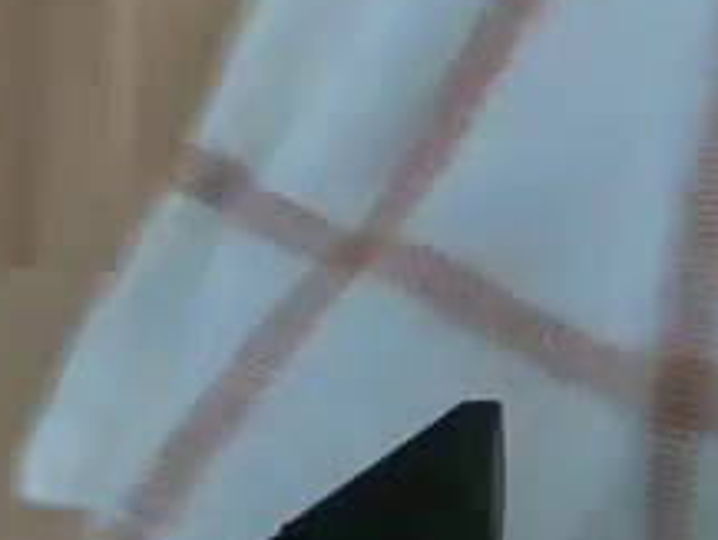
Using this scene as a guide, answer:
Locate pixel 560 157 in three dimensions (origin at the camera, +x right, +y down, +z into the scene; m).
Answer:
(0.029, -0.016, 0.152)

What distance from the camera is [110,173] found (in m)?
0.175

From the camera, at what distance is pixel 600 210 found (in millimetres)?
149

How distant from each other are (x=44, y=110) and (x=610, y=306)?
9.2cm

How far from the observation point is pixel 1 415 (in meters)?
0.175

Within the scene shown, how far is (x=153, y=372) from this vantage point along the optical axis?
6.55 inches

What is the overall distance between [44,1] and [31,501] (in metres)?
0.076

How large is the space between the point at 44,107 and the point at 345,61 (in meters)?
0.047

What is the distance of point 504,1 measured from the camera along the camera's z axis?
15.8 cm

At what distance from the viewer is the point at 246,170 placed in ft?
0.544

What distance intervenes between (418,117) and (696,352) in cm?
5.3

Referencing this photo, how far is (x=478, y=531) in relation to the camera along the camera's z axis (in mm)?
88

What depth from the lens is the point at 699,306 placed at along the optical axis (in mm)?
141

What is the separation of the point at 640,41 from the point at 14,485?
0.114 meters

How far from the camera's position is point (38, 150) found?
0.582 ft

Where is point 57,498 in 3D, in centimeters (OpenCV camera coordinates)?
(-4.2, 3.3, 16.8)

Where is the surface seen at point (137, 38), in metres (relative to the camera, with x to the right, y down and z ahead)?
(-0.033, -0.036, 0.176)

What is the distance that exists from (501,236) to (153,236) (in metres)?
0.052
